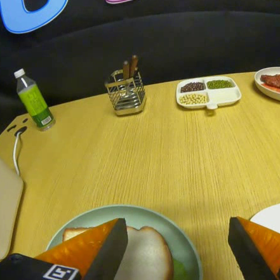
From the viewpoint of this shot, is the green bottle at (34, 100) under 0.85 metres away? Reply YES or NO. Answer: YES.
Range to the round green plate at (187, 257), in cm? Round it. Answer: It's about 19 centimetres away.
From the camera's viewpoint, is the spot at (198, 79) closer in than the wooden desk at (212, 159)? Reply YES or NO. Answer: NO.
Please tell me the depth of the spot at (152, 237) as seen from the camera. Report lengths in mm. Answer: Estimated at 202 millimetres.
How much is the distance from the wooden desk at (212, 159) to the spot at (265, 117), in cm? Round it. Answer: roughly 17 centimetres
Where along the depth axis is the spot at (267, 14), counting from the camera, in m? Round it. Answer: That's 0.46 metres.
